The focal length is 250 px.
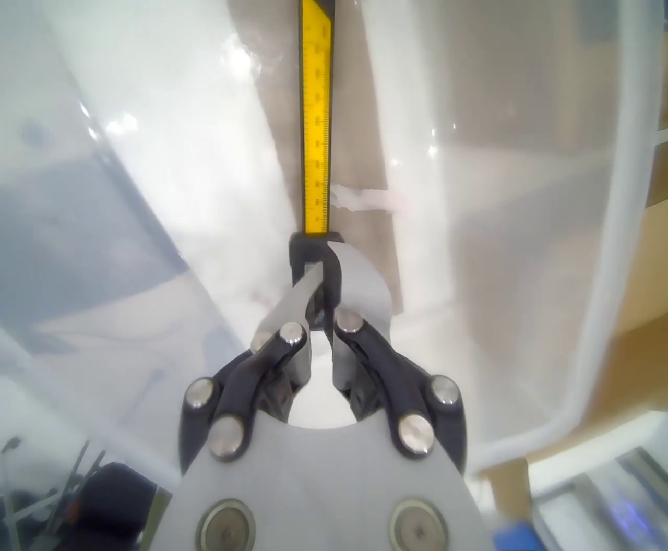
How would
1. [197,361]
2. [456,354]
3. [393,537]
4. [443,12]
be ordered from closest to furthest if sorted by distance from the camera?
[393,537] → [443,12] → [197,361] → [456,354]

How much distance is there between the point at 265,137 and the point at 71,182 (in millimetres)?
112

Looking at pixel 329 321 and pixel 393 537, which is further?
pixel 329 321

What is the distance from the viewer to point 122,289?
0.167m

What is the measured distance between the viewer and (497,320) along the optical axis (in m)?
0.181

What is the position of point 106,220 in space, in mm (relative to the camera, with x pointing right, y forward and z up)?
(-130, 144, 27)

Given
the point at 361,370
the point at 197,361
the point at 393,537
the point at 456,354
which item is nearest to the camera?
the point at 393,537

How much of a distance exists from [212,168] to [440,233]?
0.148m

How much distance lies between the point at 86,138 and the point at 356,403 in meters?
0.183

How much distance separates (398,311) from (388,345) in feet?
0.398

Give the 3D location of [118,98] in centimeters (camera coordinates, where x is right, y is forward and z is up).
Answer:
(-10.5, 11.9, 8.5)

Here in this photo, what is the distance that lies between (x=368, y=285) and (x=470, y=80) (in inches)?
4.58

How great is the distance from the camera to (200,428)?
64 millimetres

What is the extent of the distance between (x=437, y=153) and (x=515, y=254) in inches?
3.19

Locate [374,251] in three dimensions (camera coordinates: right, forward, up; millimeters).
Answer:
(32, 169, 10)

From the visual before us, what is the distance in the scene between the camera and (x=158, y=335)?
187 mm

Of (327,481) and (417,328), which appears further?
(417,328)

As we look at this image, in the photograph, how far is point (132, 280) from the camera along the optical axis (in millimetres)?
164

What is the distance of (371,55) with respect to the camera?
0.388 ft

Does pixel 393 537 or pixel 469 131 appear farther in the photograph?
pixel 469 131

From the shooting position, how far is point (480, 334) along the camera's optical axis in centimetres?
20.0

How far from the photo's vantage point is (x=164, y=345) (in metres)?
0.192

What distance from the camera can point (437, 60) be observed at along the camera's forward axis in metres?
0.119
